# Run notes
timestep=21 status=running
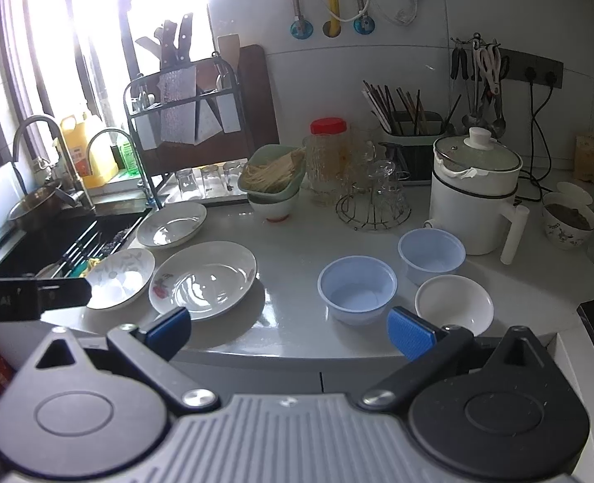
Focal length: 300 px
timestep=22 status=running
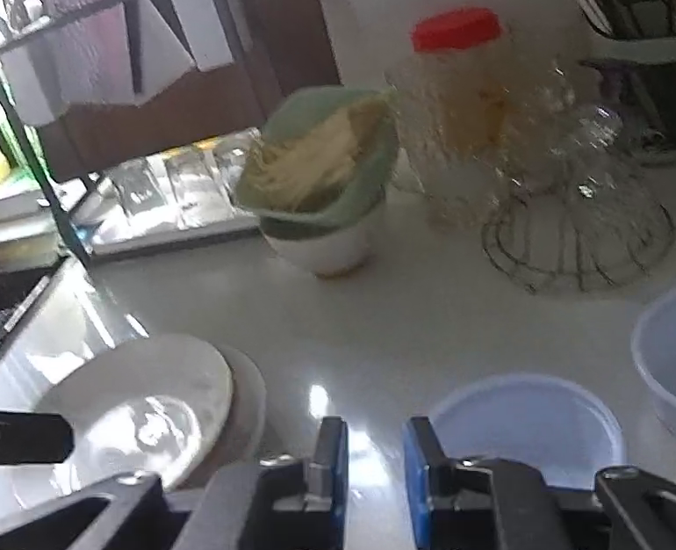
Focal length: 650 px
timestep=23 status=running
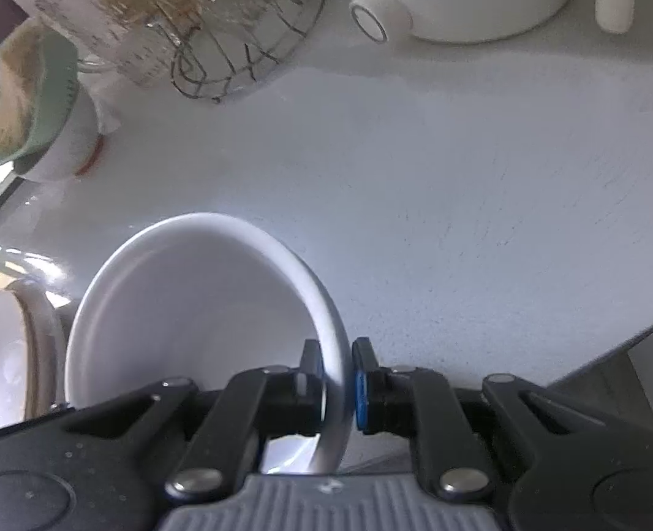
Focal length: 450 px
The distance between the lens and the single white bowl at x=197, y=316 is 17 centimeters.
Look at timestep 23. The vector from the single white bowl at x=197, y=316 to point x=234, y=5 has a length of 24 centimeters.
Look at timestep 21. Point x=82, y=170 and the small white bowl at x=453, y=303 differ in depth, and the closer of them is the small white bowl at x=453, y=303.
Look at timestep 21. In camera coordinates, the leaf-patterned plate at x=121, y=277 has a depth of 59 centimeters.
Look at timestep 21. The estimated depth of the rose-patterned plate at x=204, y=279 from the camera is 55 centimeters.
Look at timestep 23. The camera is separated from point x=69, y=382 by 15 centimeters.
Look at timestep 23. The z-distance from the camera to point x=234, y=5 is 29 centimeters.
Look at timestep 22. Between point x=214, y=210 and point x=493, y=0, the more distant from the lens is point x=214, y=210.
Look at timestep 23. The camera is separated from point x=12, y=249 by 46 centimeters.
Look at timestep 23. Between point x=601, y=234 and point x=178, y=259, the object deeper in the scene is point x=601, y=234.
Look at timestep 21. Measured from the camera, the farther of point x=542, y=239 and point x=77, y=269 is point x=77, y=269.
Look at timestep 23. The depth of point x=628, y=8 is 19 centimeters.
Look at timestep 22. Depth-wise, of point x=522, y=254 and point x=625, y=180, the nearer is point x=625, y=180.
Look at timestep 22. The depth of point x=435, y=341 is 49 centimeters.
